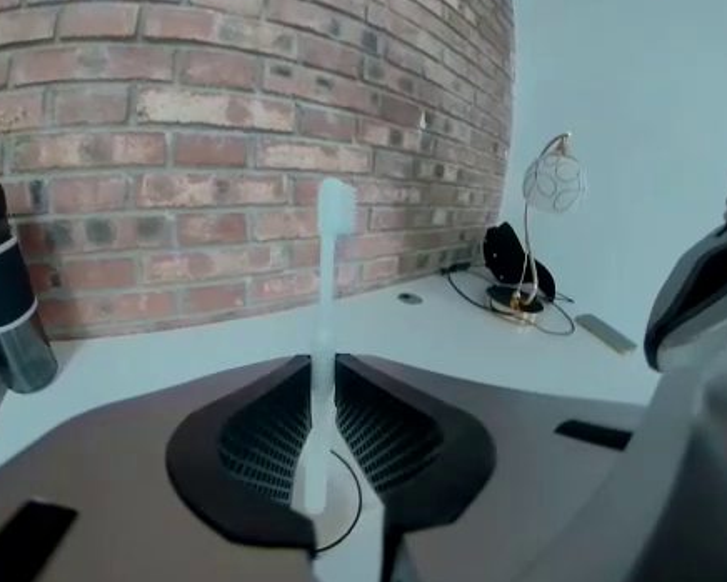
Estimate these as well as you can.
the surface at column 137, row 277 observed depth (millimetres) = 289
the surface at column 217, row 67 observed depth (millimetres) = 221
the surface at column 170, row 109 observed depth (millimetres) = 215
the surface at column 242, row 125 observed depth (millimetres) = 285
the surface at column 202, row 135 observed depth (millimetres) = 259
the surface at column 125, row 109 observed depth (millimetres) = 179
